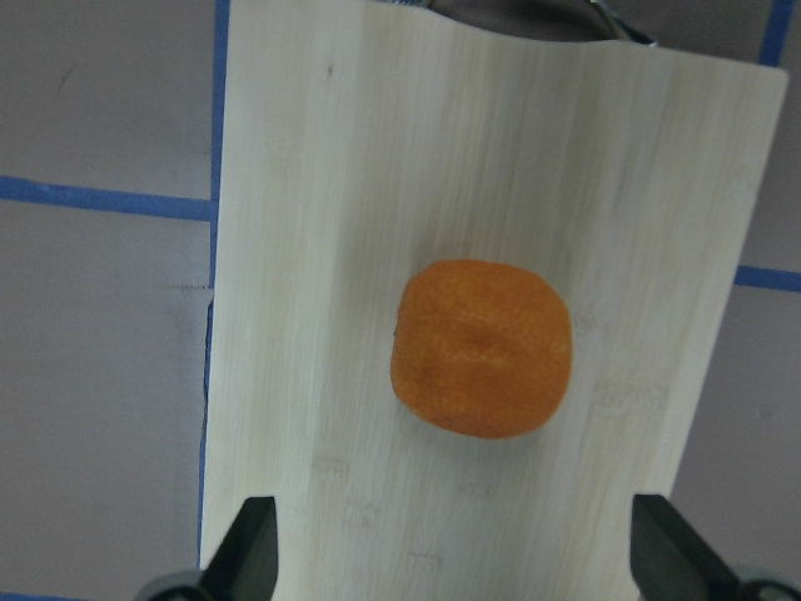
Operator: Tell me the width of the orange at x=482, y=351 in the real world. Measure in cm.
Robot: 5.9 centimetres.
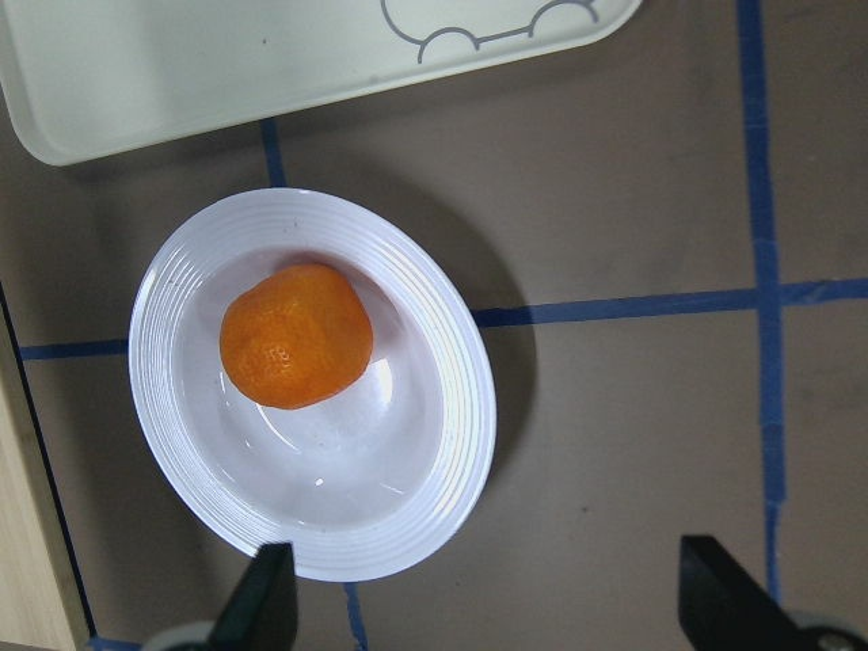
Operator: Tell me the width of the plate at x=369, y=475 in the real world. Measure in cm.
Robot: 22.3 centimetres.
